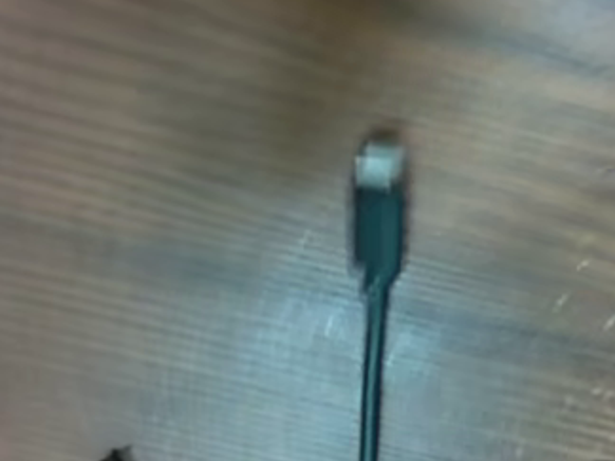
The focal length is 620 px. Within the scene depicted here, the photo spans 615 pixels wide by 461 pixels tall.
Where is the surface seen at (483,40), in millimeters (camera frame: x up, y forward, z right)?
(36, 115, 33)

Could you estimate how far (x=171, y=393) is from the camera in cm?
15.9

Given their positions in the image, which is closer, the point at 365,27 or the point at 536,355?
the point at 365,27

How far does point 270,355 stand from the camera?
0.150 m

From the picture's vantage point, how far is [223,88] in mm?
127

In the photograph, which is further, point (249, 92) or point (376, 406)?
point (376, 406)

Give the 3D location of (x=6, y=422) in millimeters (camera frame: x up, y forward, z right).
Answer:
(-52, 171, -80)

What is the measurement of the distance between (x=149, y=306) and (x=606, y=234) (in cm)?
10.5

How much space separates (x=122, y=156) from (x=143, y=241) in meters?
0.020

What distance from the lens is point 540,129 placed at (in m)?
0.119

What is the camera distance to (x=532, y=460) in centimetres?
15.0

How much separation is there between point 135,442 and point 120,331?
0.116ft

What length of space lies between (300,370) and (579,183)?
0.078 m

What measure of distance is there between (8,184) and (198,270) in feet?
0.146

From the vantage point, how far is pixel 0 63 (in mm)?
132

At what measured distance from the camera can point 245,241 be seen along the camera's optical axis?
139 mm

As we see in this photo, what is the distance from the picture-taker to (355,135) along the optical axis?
0.412ft

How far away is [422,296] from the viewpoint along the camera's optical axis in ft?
0.450

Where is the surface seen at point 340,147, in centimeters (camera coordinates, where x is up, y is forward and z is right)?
(1.7, 12.7, 0.7)

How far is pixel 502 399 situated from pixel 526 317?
0.024 m

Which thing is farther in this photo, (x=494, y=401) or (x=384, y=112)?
(x=494, y=401)
